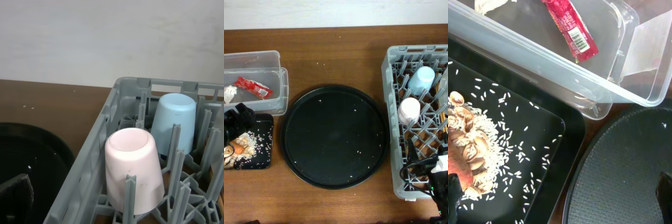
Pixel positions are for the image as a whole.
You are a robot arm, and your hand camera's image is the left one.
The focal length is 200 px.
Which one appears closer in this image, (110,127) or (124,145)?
(124,145)

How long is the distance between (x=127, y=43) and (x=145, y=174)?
1.434 feet

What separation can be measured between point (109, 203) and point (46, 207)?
0.276 feet

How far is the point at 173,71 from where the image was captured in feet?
1.920

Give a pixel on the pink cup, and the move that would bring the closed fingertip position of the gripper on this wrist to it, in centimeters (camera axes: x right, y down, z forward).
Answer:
(133,168), offset (1.6, 2.5, 11.8)

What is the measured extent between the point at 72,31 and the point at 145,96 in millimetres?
314

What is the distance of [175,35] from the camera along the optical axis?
1.751 ft

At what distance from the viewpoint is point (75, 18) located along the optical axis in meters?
0.563

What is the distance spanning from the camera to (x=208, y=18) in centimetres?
49.8

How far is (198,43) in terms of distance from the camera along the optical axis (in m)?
0.533

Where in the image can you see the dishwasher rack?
(116, 106)

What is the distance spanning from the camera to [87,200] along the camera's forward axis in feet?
0.736

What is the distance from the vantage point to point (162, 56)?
0.568m

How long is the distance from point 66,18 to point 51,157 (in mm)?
398

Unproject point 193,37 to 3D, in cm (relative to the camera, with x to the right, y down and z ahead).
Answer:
(21.9, -20.2, 52.7)

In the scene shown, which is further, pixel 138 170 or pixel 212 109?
pixel 212 109

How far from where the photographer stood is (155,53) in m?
0.568

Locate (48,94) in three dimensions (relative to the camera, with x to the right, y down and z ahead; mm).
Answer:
(-181, -49, 597)

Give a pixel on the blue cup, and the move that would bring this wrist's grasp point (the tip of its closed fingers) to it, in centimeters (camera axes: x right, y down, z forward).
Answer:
(175, 109), offset (9.0, -3.8, 20.4)

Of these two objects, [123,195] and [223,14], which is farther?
[223,14]
